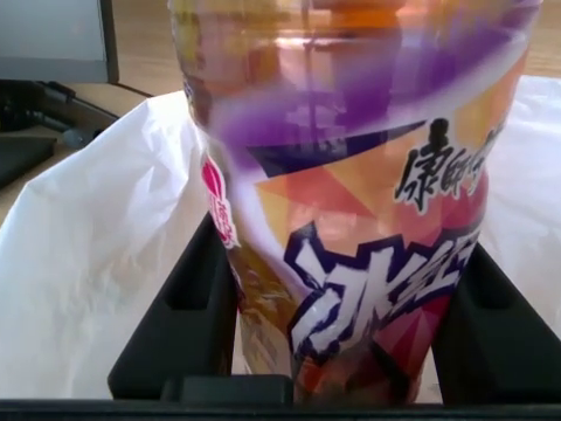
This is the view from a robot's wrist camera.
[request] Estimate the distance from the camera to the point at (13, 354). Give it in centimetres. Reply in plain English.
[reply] In camera coordinates, the point at (13, 354) has a depth of 9.4 centimetres.
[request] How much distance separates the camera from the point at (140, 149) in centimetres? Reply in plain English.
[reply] The point at (140, 149) has a depth from the camera of 12.8 centimetres.
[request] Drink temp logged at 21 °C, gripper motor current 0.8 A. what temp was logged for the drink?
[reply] 21 °C
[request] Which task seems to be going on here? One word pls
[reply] Grasping
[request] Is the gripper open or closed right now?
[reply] Closed around an object
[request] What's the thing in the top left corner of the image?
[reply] It looks like part of a grey-framed screen or monitor.
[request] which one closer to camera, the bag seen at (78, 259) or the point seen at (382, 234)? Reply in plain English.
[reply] Of the two, the bag seen at (78, 259) and the point seen at (382, 234), the one nearest the camera is the point seen at (382, 234).
